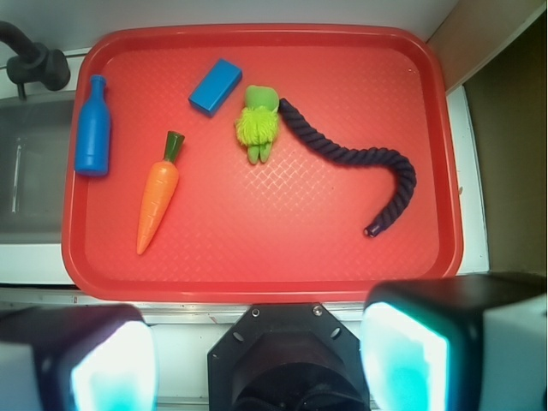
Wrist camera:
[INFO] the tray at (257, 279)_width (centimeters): 41.9
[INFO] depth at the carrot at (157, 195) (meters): 0.289
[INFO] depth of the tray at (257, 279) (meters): 0.299
